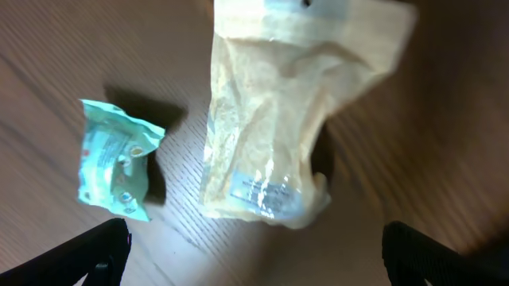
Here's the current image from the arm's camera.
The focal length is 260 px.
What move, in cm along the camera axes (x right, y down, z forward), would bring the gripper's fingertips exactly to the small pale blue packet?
(-11.6, -3.7, 12.8)
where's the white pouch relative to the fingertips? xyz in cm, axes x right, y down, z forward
(3.7, -10.4, 11.1)
